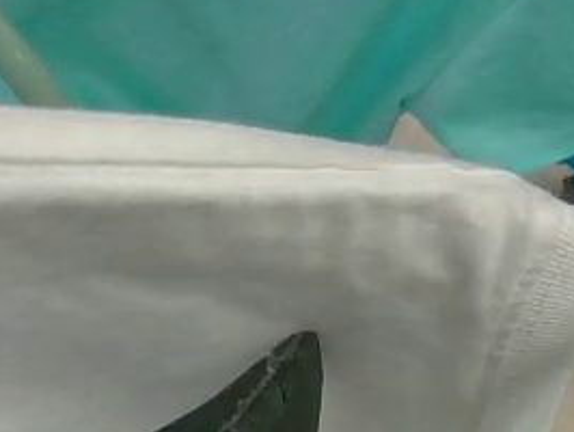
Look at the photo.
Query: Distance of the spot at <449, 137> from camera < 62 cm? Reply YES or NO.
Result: YES.
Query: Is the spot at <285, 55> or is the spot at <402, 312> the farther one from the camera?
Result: The spot at <285, 55>.
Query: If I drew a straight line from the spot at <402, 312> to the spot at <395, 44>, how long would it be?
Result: 33.6 cm.
